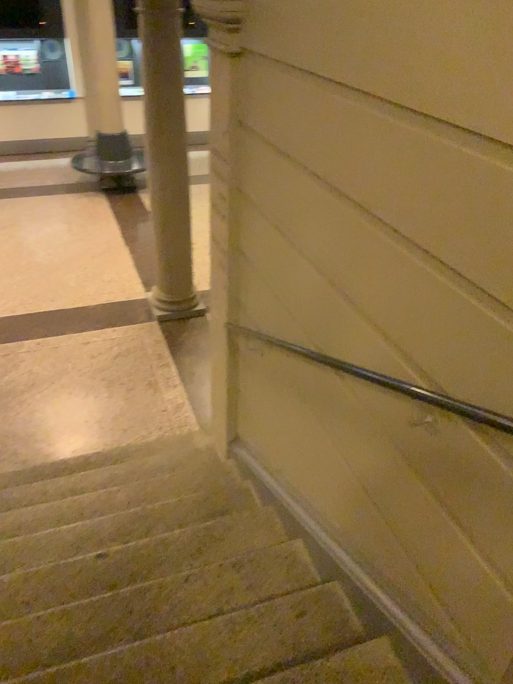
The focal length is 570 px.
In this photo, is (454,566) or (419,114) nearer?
(419,114)

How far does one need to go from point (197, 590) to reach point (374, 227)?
1644 mm

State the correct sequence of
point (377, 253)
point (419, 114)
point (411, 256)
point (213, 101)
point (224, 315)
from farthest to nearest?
1. point (224, 315)
2. point (213, 101)
3. point (377, 253)
4. point (411, 256)
5. point (419, 114)

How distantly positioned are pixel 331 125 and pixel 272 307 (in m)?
0.89

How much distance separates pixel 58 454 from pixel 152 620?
7.19ft

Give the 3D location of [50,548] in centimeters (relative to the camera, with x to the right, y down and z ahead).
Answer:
(-102, 106, 284)

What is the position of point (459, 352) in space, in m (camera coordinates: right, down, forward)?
(0.47, 0.04, 1.32)

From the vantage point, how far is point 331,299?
1905 mm

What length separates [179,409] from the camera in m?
4.75

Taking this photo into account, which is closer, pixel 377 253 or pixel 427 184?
pixel 427 184

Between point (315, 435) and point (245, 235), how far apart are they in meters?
0.97

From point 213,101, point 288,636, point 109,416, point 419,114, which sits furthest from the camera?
point 109,416

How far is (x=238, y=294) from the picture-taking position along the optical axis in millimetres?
2826

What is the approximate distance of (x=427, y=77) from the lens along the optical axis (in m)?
1.27

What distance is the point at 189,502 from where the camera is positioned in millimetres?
3178

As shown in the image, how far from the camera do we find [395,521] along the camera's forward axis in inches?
68.2

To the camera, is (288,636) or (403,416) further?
(288,636)

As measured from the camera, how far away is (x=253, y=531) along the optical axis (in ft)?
9.08

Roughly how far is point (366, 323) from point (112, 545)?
6.01 ft

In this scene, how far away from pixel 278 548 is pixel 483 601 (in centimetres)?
132

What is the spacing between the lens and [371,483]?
72.6 inches

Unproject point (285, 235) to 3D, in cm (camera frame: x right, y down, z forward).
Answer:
(12, -38, 217)

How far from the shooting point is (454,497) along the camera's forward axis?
1.43 m
